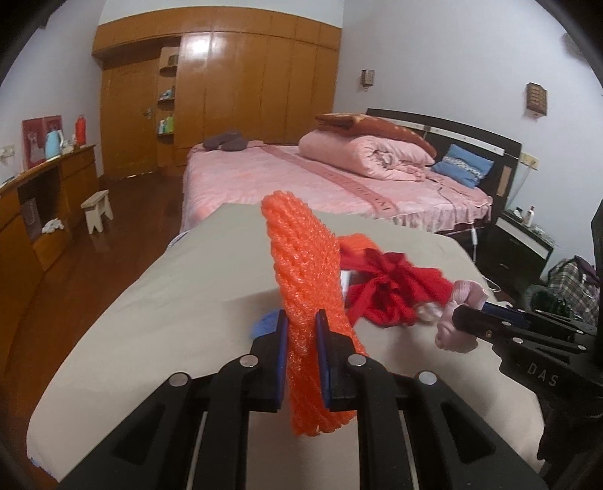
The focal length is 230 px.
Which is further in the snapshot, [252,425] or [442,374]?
[442,374]

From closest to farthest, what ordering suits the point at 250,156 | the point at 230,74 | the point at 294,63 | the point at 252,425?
the point at 252,425
the point at 250,156
the point at 230,74
the point at 294,63

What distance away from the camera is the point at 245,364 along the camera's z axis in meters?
0.07

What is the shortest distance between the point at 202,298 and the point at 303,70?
3.51 metres

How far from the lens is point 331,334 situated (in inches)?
3.79

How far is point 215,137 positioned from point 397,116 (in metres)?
1.88

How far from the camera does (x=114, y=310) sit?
8.20 inches

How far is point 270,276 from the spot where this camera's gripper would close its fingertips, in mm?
175

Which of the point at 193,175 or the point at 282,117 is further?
the point at 282,117

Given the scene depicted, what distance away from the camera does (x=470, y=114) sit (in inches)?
51.85

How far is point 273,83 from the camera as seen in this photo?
2476mm

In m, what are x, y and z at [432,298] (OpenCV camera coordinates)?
(0.143, 0.046, 0.221)

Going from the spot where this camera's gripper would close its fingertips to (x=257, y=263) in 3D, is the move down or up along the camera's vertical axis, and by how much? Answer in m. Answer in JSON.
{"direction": "up", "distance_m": 0.025}

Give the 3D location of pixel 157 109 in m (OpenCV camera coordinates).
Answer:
(-1.927, -1.963, 2.158)

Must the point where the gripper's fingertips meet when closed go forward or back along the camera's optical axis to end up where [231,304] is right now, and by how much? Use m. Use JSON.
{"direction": "forward", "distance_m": 0.121}

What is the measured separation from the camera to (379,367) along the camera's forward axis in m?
0.07

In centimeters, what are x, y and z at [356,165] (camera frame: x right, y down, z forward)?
(27.4, -45.9, 107.4)

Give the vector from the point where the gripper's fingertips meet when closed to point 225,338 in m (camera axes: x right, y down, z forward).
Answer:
(-0.076, 0.047, 0.081)

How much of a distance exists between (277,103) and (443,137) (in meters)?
2.20

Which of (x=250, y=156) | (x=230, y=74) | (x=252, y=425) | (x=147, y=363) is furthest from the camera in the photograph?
(x=230, y=74)

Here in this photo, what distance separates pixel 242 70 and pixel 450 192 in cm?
281.7

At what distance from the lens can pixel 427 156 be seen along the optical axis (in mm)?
1212

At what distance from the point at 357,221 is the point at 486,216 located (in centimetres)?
150.8

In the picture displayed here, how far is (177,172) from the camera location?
8.572 feet

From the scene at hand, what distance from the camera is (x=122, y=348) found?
17.1 centimetres

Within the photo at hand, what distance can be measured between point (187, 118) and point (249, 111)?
829 mm

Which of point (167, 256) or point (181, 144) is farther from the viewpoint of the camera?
point (181, 144)
